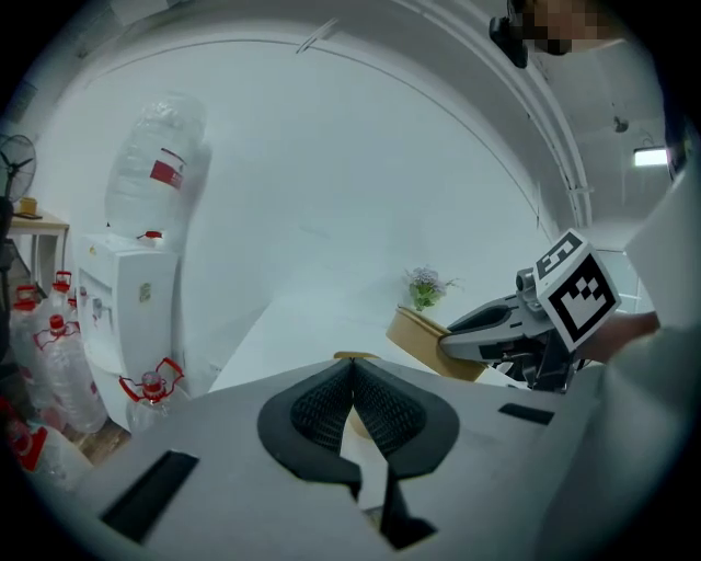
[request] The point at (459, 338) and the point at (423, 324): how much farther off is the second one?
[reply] Depth difference is 44 millimeters.
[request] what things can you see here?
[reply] there's a water dispenser with a big bottle on top, several clear jugs with red handles, a fan, a small bunch of flowers, a tan object, and grippers, one with a black and white marker.
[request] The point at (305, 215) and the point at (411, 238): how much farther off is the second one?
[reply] 137 millimeters farther.
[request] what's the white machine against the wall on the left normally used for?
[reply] it's a water dispenser, used for serving drinking water.
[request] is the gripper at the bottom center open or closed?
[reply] its black fingertips are touching at the far end, so it looks closed.
